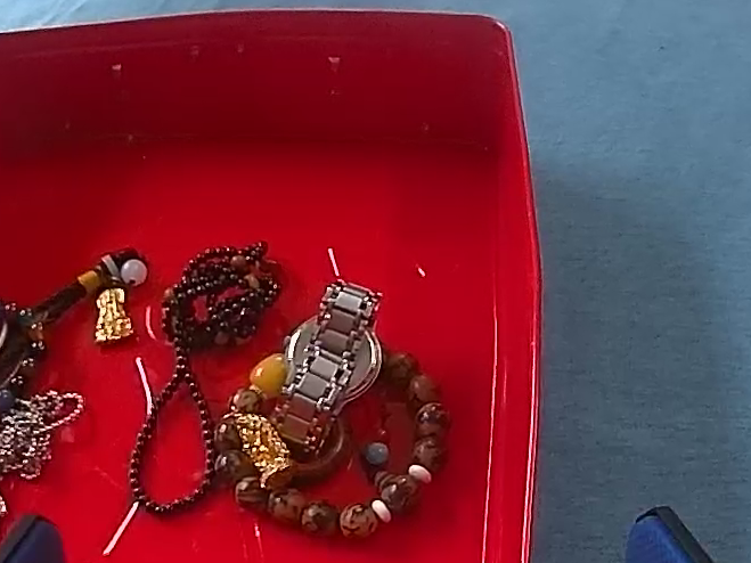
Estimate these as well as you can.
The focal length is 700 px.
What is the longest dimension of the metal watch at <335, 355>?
My estimate is 54 mm.
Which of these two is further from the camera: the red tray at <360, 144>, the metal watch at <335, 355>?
I think the red tray.
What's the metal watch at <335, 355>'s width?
I'd estimate 31 mm.
